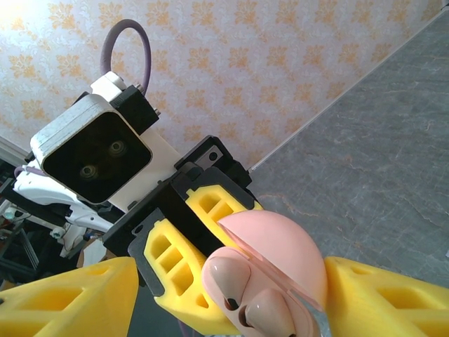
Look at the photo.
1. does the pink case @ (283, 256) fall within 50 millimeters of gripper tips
Yes
